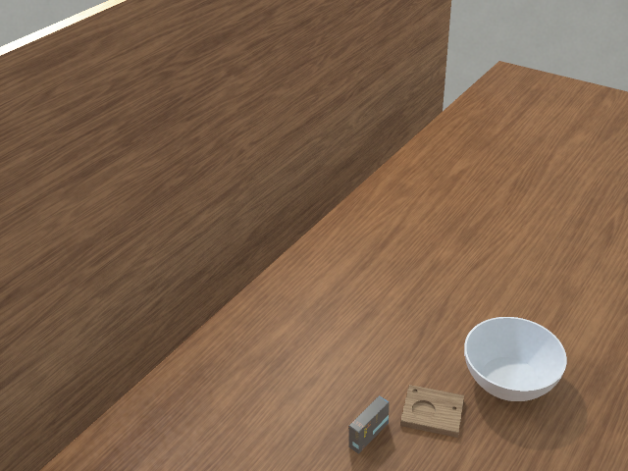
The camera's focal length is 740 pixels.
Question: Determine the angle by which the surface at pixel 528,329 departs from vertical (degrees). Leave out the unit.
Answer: 13

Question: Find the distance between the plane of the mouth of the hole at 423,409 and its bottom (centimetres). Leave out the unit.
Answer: 0.5

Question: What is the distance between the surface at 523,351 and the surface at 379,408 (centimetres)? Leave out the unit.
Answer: 24.5

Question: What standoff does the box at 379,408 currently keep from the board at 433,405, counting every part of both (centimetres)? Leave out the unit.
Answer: 1.6

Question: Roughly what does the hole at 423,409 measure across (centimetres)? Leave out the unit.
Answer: 3.1

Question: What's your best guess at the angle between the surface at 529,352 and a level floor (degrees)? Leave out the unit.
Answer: 52

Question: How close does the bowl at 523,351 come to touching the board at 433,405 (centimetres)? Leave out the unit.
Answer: 2.4

